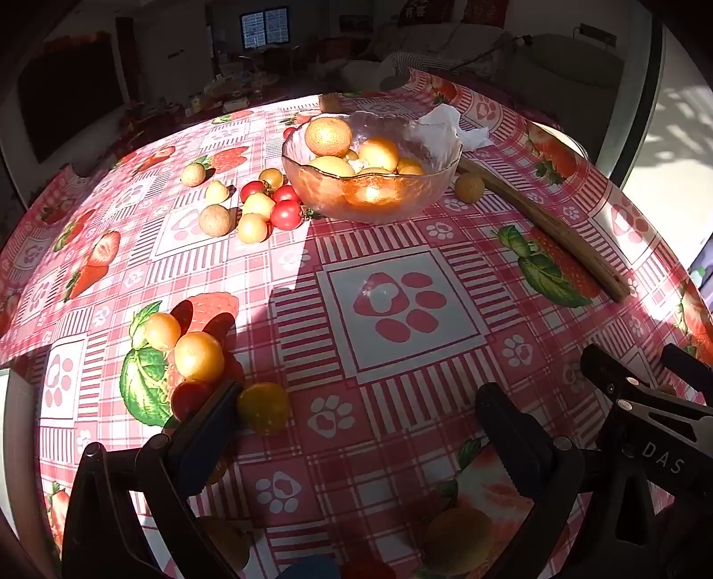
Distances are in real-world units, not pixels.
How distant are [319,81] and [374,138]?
114.70 inches

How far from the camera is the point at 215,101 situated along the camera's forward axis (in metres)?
1.167

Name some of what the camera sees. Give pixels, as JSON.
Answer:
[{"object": "glass bowl", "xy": [372, 196]}]

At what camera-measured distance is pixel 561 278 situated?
149 mm

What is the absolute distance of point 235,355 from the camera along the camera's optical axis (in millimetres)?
121

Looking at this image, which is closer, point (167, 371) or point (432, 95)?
point (167, 371)

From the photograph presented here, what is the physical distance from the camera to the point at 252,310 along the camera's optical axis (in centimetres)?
13.6

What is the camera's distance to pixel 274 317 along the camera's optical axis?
0.437 ft

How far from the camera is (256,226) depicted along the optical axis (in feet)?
0.512

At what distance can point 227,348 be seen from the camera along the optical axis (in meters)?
0.123

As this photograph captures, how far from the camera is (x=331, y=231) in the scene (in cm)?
17.1

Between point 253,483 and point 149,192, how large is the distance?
12.44 inches

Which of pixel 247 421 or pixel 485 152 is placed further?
pixel 485 152

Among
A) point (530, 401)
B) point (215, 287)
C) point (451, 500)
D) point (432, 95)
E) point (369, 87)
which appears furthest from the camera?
point (369, 87)

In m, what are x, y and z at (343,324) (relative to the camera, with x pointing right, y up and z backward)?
(-0.007, -0.010, -0.131)

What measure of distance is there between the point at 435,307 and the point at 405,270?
0.094ft

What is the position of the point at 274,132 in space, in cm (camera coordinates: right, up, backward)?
(-11.1, 22.5, -29.8)

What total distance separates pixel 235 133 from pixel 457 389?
1.353 feet
